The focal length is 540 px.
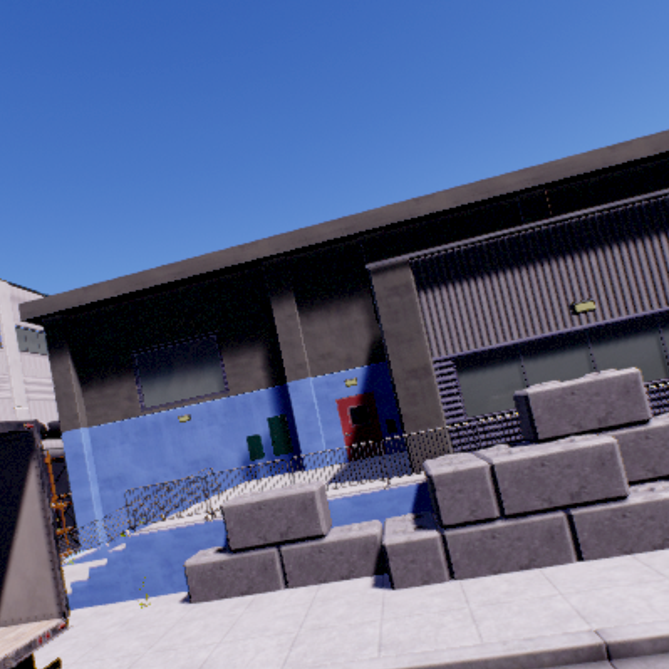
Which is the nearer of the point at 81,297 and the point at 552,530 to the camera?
the point at 552,530

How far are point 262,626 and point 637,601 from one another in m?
5.28

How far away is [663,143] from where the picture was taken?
801 inches

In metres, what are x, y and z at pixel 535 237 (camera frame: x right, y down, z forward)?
(4.59, -2.16, 13.02)

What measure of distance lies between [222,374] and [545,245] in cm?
1365

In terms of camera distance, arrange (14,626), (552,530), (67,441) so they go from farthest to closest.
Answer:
1. (67,441)
2. (552,530)
3. (14,626)

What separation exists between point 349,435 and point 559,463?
12.5 metres

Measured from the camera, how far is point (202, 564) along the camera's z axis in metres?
10.0

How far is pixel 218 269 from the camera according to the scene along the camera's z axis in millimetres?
21529

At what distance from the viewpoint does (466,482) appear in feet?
28.9

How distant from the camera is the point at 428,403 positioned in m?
12.5

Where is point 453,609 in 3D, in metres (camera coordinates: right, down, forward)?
(1.68, 3.93, 7.38)

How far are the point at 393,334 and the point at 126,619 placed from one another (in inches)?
328

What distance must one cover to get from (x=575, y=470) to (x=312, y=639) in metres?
4.89

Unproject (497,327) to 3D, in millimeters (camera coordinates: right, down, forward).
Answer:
(3730, -82, 12801)

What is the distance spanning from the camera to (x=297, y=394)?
2093 cm

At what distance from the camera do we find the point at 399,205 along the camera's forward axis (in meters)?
21.1

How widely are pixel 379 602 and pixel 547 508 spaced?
3.08m

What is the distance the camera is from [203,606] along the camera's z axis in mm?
9683

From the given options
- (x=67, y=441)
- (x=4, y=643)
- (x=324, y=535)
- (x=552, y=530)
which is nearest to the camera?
(x=4, y=643)

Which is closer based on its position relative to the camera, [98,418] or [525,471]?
[525,471]

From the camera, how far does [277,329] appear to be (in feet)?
70.2

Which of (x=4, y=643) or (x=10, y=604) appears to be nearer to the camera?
(x=4, y=643)
